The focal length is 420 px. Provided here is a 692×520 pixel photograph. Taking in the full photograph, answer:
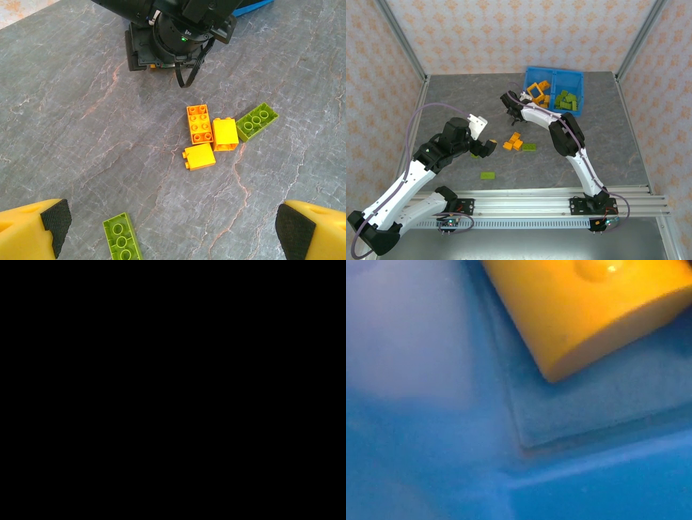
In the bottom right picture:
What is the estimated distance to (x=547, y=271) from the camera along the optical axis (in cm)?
7.6

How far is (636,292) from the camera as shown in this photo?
2.83 inches

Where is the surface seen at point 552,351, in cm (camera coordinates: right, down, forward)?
(0.6, -0.7, 7.9)

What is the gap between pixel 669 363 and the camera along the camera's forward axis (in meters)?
0.094

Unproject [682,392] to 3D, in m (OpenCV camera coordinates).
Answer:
(0.033, 0.001, 0.092)

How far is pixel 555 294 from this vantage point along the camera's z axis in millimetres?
76

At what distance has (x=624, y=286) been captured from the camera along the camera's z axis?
0.238 ft

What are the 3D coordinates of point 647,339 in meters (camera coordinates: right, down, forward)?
(0.027, -0.011, 0.095)

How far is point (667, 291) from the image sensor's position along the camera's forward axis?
73 millimetres

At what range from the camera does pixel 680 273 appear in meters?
0.075

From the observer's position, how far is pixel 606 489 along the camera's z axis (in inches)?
1.98

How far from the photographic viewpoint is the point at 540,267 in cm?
7.6

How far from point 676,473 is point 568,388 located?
0.046m
